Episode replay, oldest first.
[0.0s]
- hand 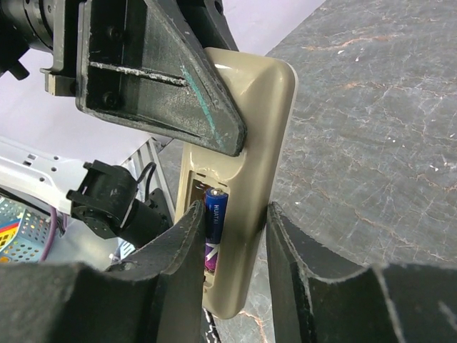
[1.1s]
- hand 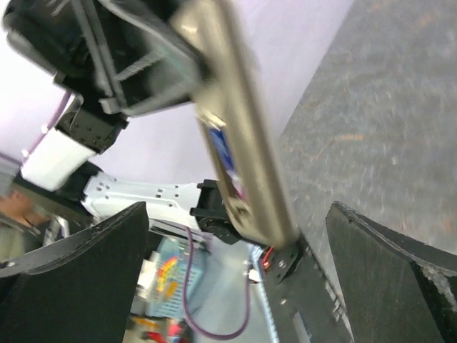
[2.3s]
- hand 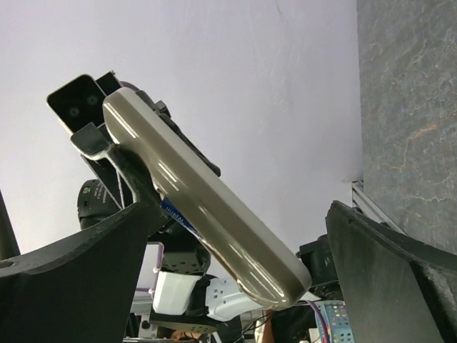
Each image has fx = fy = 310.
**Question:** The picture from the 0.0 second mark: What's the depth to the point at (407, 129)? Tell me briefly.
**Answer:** 34.3 cm.

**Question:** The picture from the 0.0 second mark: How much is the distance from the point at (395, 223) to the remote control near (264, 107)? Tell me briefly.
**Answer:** Somewhere around 23.8 cm.

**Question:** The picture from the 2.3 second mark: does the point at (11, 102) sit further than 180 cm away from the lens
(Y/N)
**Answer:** N

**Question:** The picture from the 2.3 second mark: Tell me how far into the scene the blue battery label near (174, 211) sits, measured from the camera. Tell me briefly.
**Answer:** Looks like 14.3 cm.

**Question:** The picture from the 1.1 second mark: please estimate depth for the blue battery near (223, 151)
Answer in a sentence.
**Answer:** The camera is 16.4 cm from the blue battery near (223, 151).

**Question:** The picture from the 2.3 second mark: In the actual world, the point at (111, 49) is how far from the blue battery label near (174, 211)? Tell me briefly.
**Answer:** Straight line: 70.3 cm.

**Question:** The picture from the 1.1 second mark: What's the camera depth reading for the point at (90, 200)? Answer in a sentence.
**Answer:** The camera is 50.3 cm from the point at (90, 200).

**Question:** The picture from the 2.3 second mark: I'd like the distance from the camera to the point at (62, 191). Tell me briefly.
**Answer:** 82.6 cm or so.

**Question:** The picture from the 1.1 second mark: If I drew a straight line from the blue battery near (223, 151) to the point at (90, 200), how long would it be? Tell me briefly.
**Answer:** 40.7 cm or so.

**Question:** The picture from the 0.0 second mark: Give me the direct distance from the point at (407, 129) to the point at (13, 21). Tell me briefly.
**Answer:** Just about 37.4 cm.

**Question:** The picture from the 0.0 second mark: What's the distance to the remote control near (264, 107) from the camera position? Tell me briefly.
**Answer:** 12.1 cm or so.

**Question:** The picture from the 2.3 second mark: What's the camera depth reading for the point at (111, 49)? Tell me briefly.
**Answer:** Around 72.8 cm.

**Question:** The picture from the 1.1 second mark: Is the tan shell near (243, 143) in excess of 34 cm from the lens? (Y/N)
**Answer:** N

